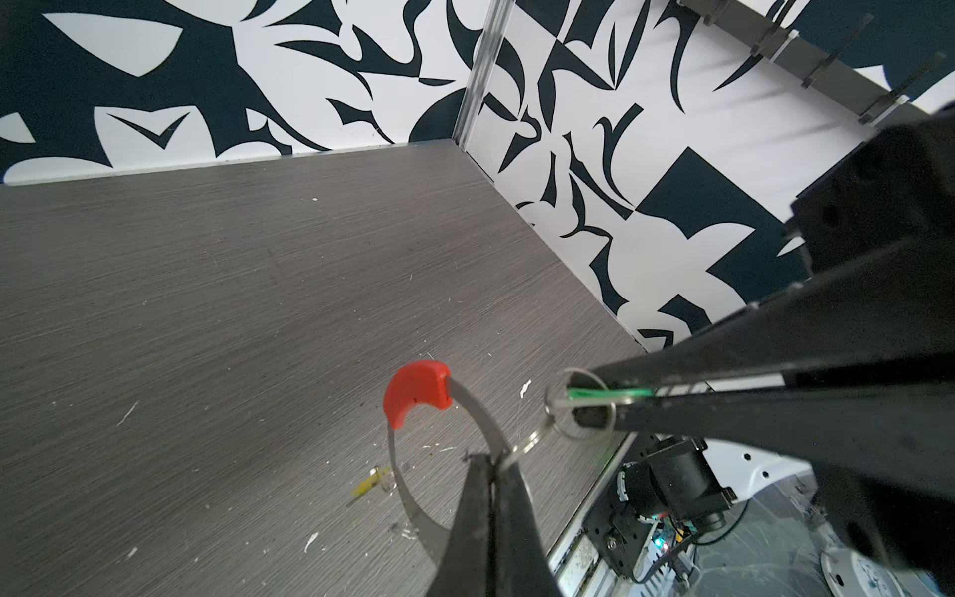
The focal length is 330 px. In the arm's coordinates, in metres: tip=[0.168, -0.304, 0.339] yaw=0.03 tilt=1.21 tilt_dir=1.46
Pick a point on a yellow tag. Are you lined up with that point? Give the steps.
Yellow tag: at (369, 483)
Where the gripper would land if lowered straight down: (364, 566)
Error right in the image ≈ -0.010 m
Error up in the image ≈ 0.067 m
Image right, in the arm's axes = (cos(yaw), sin(yaw)) = (cos(0.03), sin(0.03)) = (1.000, 0.030)
Image up, in the arm's axes = (-sin(yaw), cos(yaw)) = (-0.030, 1.000)
Move = error right · image right + error up · image up = -0.010 · (1.000, 0.030) + 0.067 · (-0.030, 1.000) = (-0.012, 0.067) m
New position = tip + move = (0.168, -0.304) + (-0.012, 0.067) = (0.156, -0.237) m
Length of the move = √((-0.012)² + 0.067²) = 0.068 m
Lined up (within 0.02 m)? 0.068 ≥ 0.02, so no
